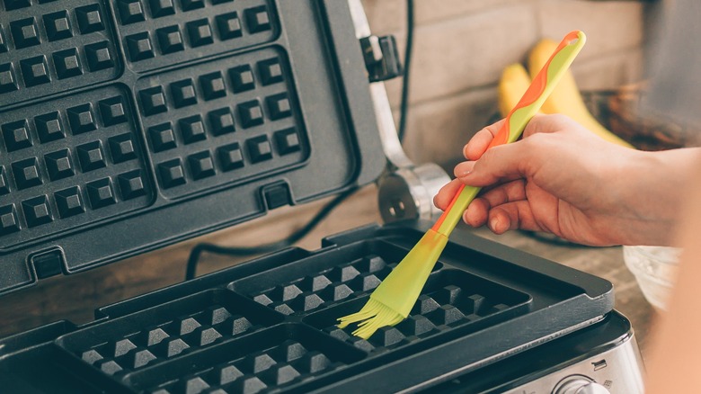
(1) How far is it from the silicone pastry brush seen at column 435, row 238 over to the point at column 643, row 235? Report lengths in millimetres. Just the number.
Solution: 114
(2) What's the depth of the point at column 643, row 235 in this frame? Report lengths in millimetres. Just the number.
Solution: 693
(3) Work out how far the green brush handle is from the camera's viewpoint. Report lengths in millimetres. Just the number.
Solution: 707
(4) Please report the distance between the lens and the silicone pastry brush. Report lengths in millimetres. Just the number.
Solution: 694
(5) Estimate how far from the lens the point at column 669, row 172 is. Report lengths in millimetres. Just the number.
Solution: 640
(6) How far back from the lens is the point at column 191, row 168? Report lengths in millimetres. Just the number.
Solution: 757
